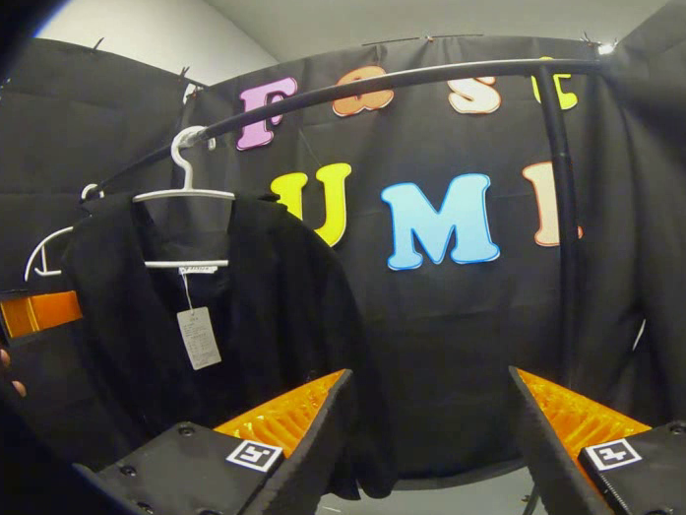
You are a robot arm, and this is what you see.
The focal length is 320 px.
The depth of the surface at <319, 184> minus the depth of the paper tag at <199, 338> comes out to 66 centimeters.
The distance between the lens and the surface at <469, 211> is 90 centimeters.
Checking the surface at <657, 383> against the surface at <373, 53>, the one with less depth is the surface at <657, 383>.
